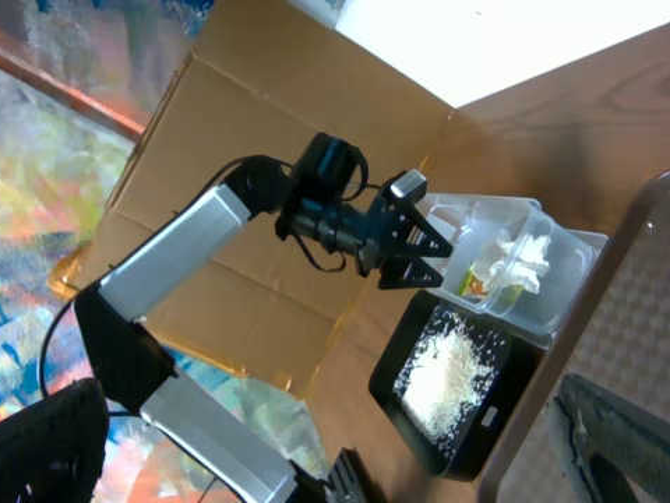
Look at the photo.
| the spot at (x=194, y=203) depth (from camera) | 51.3 cm |
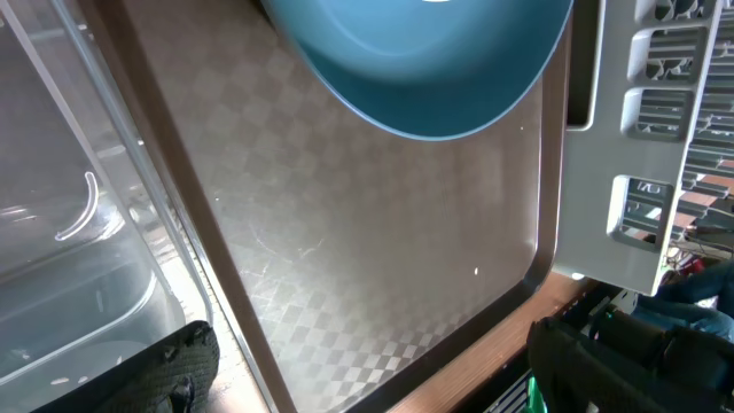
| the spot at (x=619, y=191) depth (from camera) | 30.7 cm |
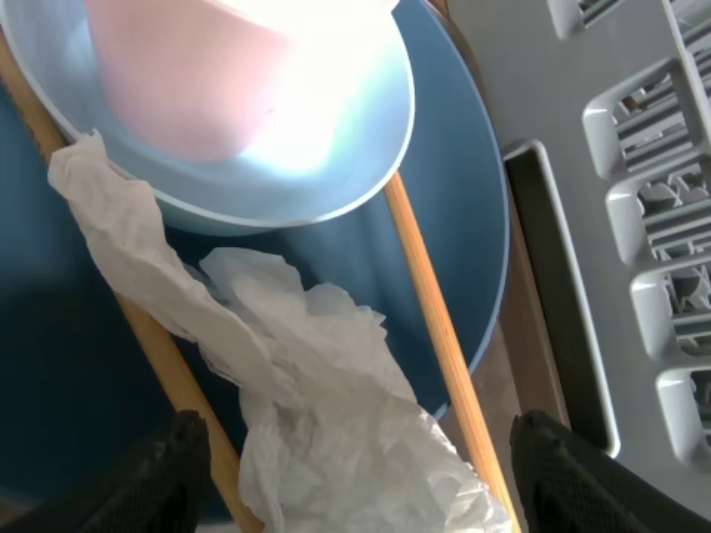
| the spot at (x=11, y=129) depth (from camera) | 14.1 cm |
